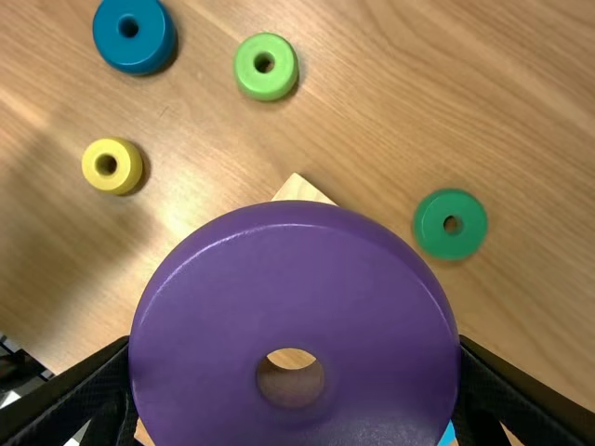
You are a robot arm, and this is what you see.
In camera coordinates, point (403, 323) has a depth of 0.08 meters.
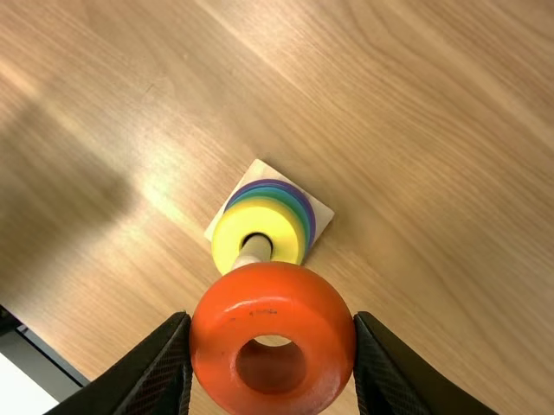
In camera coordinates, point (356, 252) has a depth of 0.31 meters.
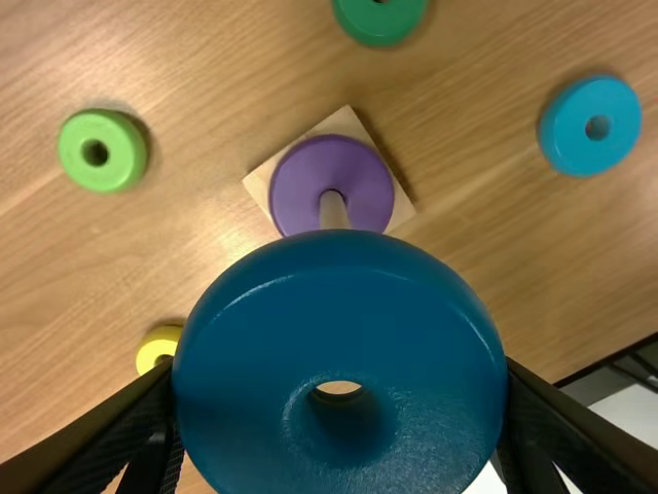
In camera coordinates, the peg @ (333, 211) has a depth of 0.20 meters.
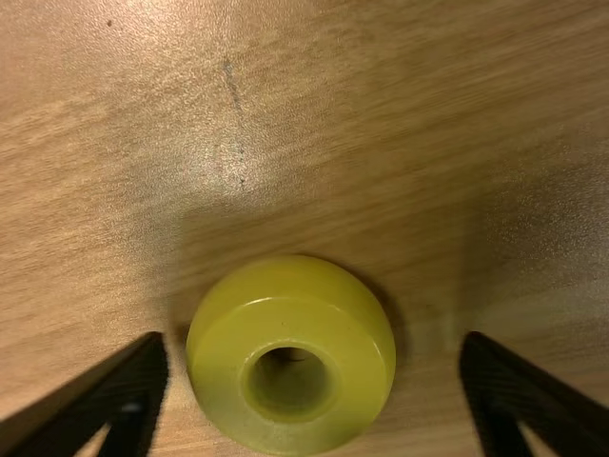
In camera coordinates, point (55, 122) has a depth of 0.08 meters.
